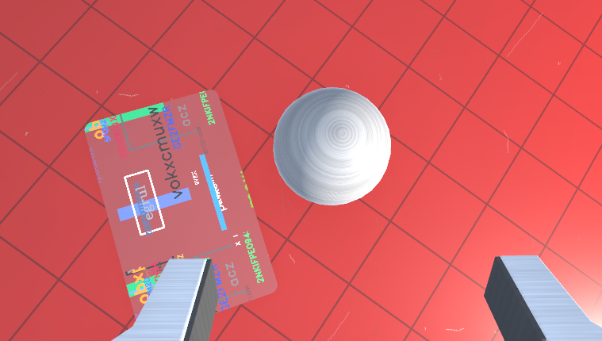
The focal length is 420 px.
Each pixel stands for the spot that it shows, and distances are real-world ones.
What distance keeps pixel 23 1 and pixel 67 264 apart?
4.28 inches

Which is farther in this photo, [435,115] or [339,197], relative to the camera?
[435,115]

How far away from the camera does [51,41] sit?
0.565ft

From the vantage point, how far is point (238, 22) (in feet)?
0.592

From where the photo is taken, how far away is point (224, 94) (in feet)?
0.576

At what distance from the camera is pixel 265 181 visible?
17.2cm

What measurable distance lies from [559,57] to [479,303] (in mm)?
118

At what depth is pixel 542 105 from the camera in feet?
0.616

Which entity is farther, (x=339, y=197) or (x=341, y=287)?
(x=341, y=287)

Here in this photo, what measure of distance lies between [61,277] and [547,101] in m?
0.216

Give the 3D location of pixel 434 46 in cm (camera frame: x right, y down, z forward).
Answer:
(6.0, -5.6, 18.7)

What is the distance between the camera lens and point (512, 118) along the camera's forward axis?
185mm

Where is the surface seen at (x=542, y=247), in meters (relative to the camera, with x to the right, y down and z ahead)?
(0.103, 0.033, 0.178)

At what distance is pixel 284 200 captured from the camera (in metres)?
0.171

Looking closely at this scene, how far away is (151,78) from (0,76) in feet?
0.190

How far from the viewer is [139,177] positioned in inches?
6.56
